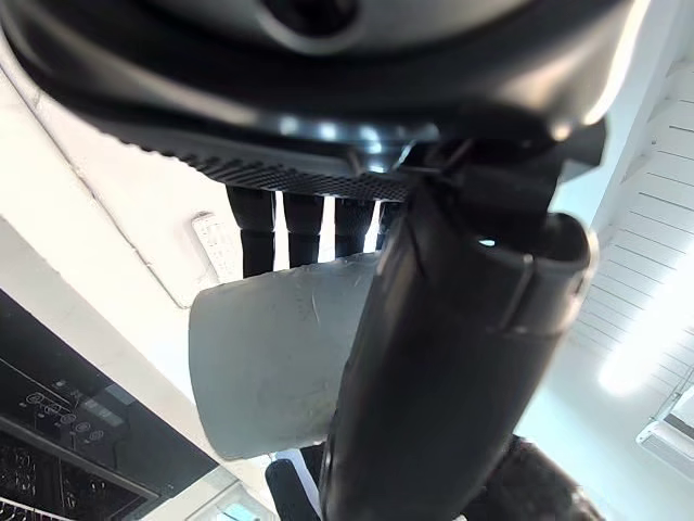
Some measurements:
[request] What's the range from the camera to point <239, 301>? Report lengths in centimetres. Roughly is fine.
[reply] 10
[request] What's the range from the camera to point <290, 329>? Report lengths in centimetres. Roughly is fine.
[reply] 10
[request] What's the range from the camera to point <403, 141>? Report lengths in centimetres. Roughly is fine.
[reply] 5
